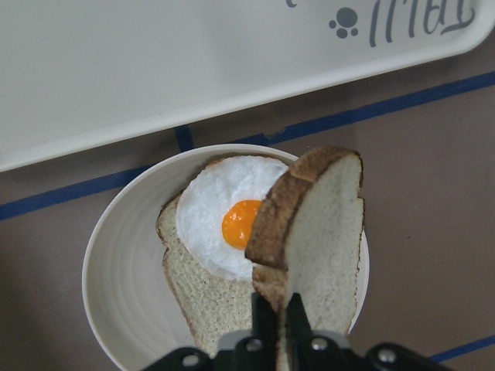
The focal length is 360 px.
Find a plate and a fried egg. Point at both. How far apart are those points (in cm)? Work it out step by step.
Plate: pixel (138, 324), depth ≈ 26.3 cm
Fried egg: pixel (219, 204), depth ≈ 23.3 cm
Difference in the image plane ≈ 10.9 cm
Depth difference = 26.3 - 23.3 = 3.0 cm
Distance = √(difference in the image plane² + depth difference²) = √(10.9² + 3.0²) = 11.3 cm
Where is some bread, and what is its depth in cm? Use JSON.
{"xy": [305, 239], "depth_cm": 14.6}
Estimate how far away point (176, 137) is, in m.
0.245
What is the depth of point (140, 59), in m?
0.228
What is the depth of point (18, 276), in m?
0.251
